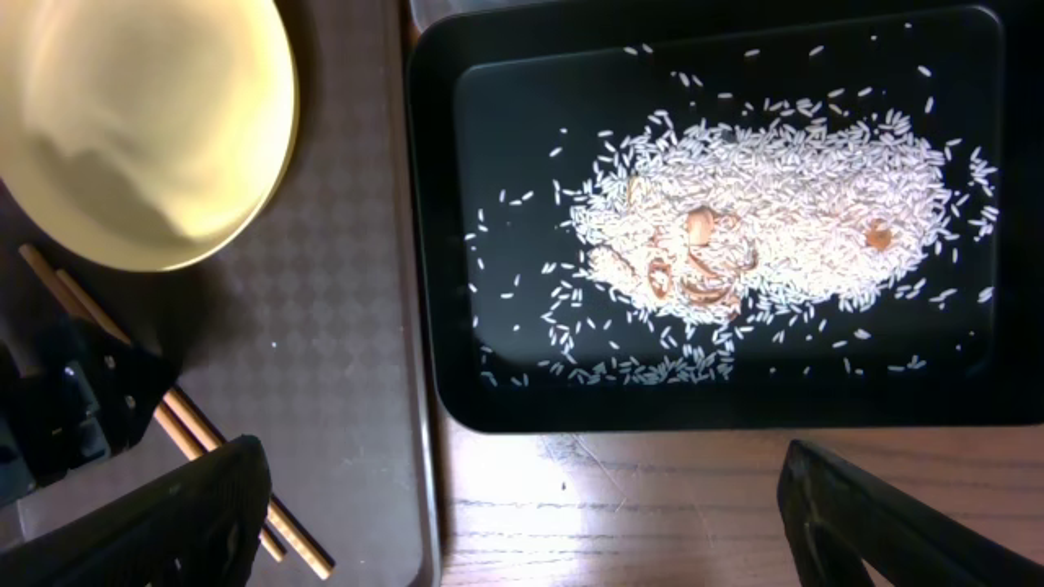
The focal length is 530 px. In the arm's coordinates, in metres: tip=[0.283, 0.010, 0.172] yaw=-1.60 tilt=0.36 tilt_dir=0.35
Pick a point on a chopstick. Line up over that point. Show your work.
Chopstick: pixel (62, 294)
Going straight down, the gripper lands at: (566, 324)
Error right in the image ≈ -0.300 m
Error up in the image ≈ 0.009 m
Image right, in the arm's axes = (cos(yaw), sin(yaw)) = (cos(-1.60), sin(-1.60)) = (-0.029, -1.000)
Image up, in the arm's axes = (-sin(yaw), cos(yaw)) = (1.000, -0.029)
Move = error right × image right + error up × image up = -0.300 × (-0.029, -1.000) + 0.009 × (1.000, -0.029) = (0.018, 0.300) m
Target = tip + move = (0.283, 0.010) + (0.018, 0.300) = (0.301, 0.310) m
Distance to move = √(0.018² + 0.300²) = 0.301 m
Lined up already (within 0.02 m)? 0.301 ≥ 0.02, so no
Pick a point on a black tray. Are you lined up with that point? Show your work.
Black tray: pixel (524, 72)
Going straight down, the gripper lands at: (566, 324)
Error right in the image ≈ -0.022 m
Error up in the image ≈ 0.125 m
Image right, in the arm's axes = (cos(yaw), sin(yaw)) = (cos(-1.60), sin(-1.60)) = (-0.029, -1.000)
Image up, in the arm's axes = (-sin(yaw), cos(yaw)) = (1.000, -0.029)
Move = error right × image right + error up × image up = -0.022 × (-0.029, -1.000) + 0.125 × (1.000, -0.029) = (0.126, 0.018) m
Target = tip + move = (0.283, 0.010) + (0.126, 0.018) = (0.409, 0.028) m
Distance to move = √(0.126² + 0.018²) = 0.127 m
Lined up (within 0.02 m)? 0.127 ≥ 0.02, so no
